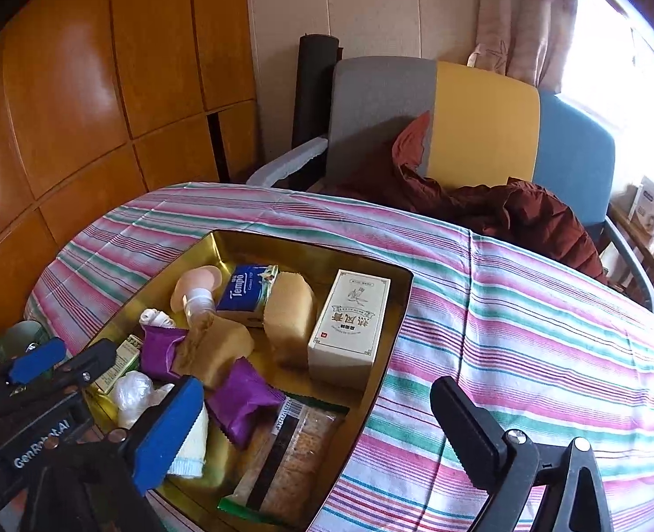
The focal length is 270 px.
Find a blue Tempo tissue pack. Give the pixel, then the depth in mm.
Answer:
(243, 291), 273 mm

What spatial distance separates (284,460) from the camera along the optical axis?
14.8cm

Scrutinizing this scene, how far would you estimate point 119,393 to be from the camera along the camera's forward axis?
168mm

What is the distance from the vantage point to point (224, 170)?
1151 mm

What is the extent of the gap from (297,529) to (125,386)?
0.609 feet

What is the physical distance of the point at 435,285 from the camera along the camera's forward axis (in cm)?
31.4

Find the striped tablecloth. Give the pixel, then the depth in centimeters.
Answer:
(518,342), 24.8 centimeters

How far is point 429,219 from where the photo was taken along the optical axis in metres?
0.45

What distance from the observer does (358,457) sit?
172mm

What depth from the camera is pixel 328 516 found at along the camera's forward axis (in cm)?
13.3

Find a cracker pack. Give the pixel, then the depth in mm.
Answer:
(285, 464), 146 mm

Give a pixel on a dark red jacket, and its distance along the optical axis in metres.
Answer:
(518, 213), 0.507 metres

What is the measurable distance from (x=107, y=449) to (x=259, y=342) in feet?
0.73

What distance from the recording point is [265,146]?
4.532 feet

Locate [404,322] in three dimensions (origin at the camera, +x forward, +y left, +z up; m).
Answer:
(0.280, -0.084, -0.059)

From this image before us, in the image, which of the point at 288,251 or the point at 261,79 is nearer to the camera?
the point at 288,251

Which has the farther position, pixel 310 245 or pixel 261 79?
pixel 261 79

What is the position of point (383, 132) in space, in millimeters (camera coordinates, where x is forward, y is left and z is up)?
(879, -201, 480)

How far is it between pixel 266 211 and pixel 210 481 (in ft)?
1.40

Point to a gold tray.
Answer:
(400,297)

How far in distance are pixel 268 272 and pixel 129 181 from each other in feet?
2.61

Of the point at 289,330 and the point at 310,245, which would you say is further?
the point at 310,245

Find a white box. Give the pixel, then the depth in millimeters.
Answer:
[349,324], 212 millimeters
